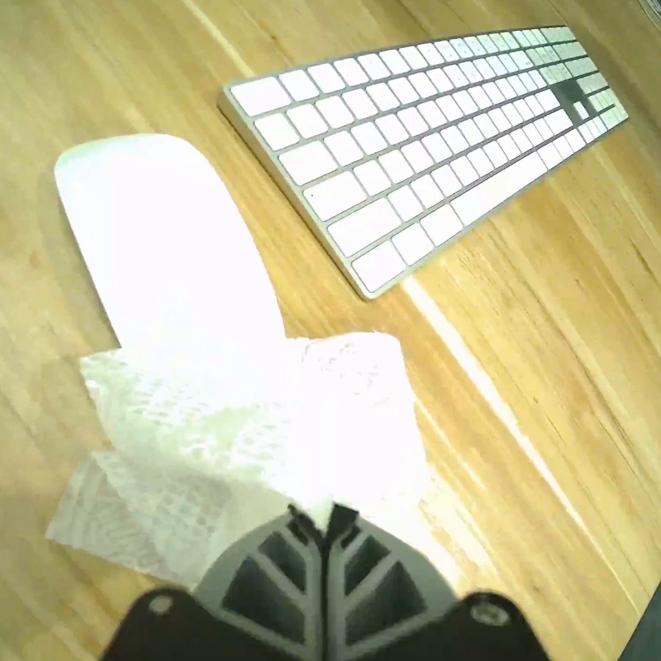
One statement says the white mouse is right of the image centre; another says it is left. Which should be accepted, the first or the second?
the second
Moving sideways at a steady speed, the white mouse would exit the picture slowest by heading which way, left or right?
right
